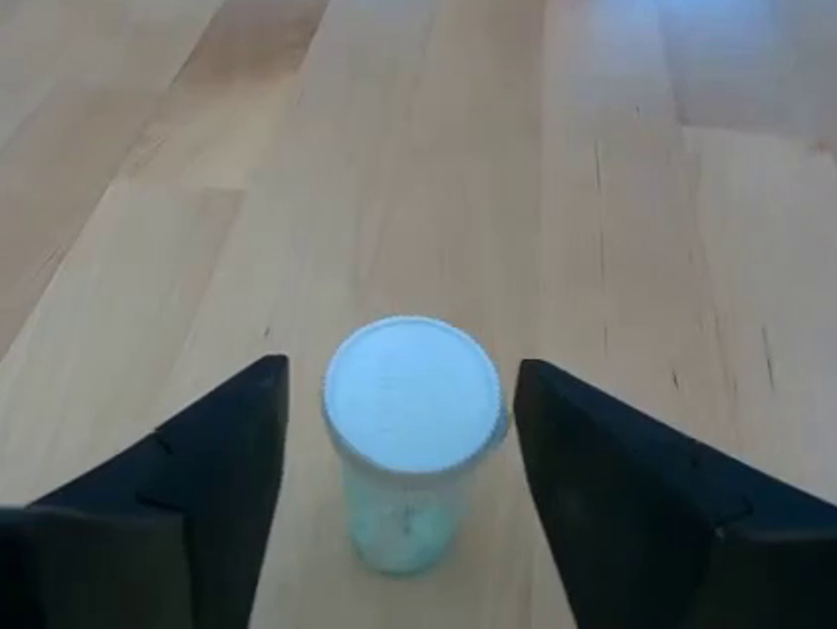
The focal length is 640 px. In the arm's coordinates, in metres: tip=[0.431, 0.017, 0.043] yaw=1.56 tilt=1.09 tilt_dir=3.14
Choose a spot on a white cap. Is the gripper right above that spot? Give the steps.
White cap: at (413, 397)
Where the gripper would land: (406, 390)
Gap right in the image ≈ 0.000 m
Gap up in the image ≈ -0.008 m
Image right, in the arm's axes = (cos(yaw), sin(yaw)) = (cos(1.56), sin(1.56)) = (0.011, 1.000)
Image up, in the arm's axes = (-sin(yaw), cos(yaw)) = (-1.000, 0.011)
Move = gap right × image right + gap up × image up = 0.000 × (0.011, 1.000) + (-0.008) × (-1.000, 0.011) = (0.008, 0.000) m
Target = tip + move = (0.431, 0.017) + (0.008, 0.000) = (0.439, 0.017) m
Distance to move = √(0.008² + 0.000²) = 0.008 m
Lined up (within 0.02 m)? 0.008 < 0.02, so yes
